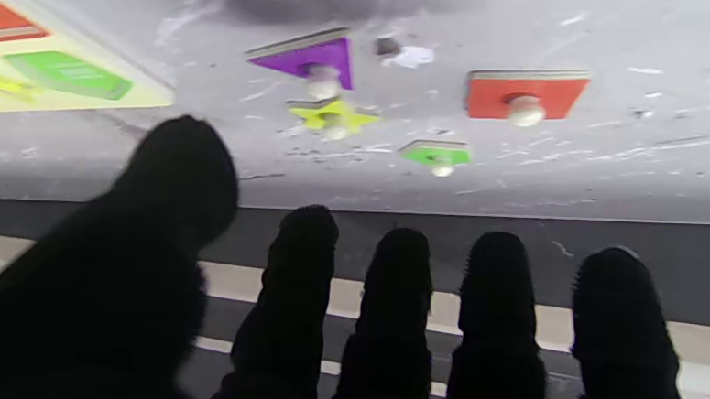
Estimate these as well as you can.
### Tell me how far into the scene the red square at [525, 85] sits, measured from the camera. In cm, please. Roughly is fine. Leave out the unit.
20

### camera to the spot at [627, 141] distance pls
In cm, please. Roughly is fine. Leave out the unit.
26

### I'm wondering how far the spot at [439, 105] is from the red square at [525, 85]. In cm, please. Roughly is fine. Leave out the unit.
4

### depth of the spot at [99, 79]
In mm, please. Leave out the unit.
208

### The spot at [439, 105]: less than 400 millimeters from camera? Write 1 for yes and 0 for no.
1

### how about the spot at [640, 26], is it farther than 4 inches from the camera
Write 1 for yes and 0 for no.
1

